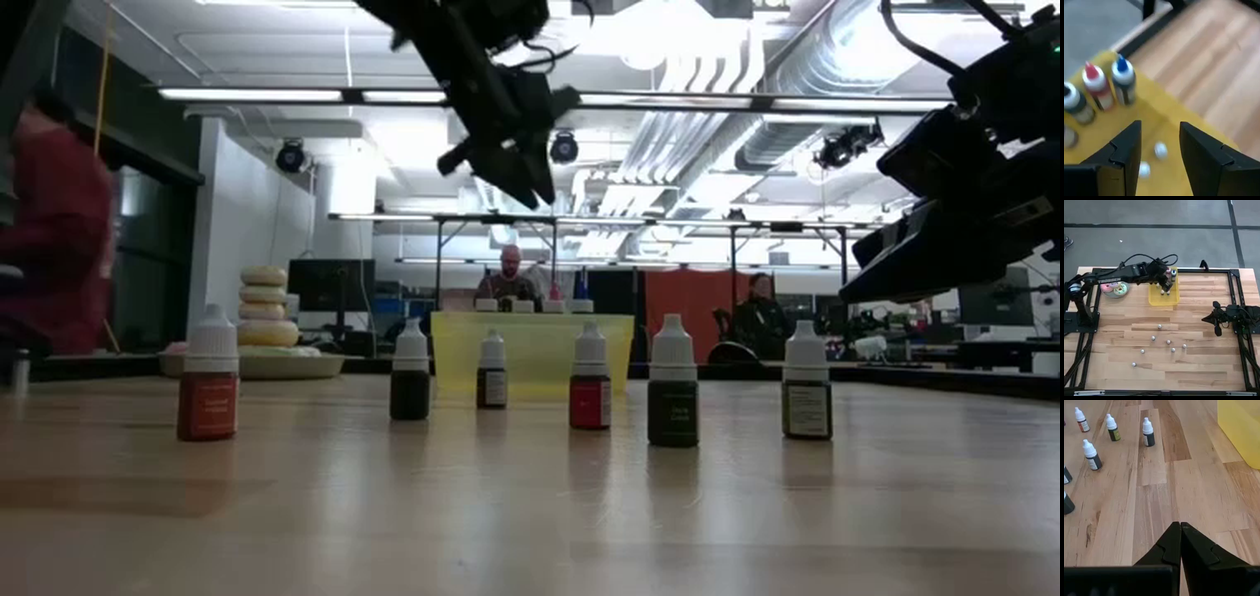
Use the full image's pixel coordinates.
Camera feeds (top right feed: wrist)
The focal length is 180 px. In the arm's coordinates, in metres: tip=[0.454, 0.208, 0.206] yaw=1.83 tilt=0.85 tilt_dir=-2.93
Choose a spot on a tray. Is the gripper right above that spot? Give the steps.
Tray: pixel (1173, 114)
Where the gripper would land: (1150, 165)
Gap right in the image ≈ 0.044 m
Gap up in the image ≈ 0.089 m
Image right, in the arm's axes = (cos(yaw), sin(yaw)) = (cos(1.83), sin(1.83)) = (-0.256, 0.967)
Image up, in the arm's axes = (-sin(yaw), cos(yaw)) = (-0.967, -0.256)
Move = gap right × image right + gap up × image up = 0.044 × (-0.256, 0.967) + 0.089 × (-0.967, -0.256) = (-0.097, 0.020) m
Target = tip + move = (0.454, 0.208) + (-0.097, 0.020) = (0.357, 0.228) m
Distance to move = √((-0.097)² + 0.020²) = 0.099 m
Lined up (within 0.02 m)? 0.099 ≥ 0.02, so no
